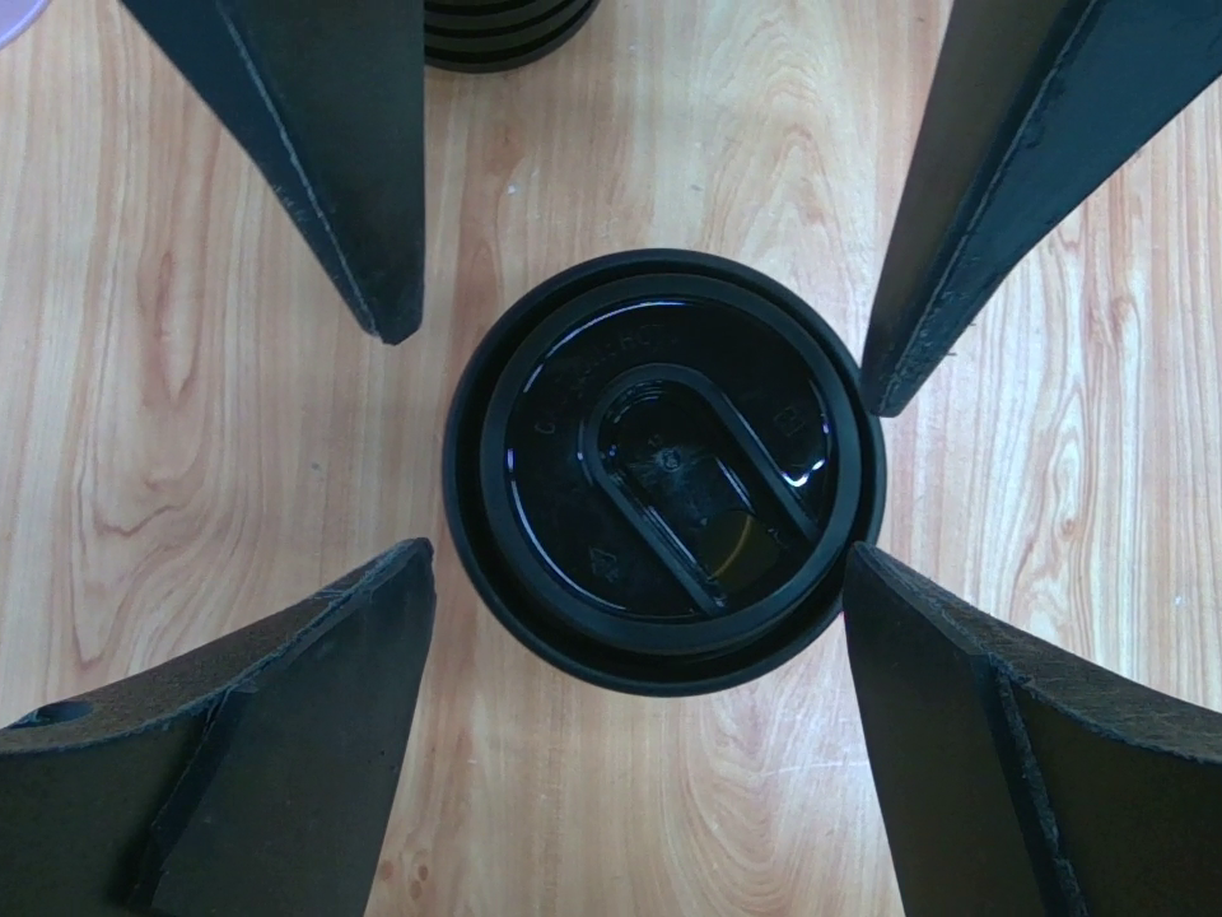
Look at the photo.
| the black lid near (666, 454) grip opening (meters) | 0.083 |
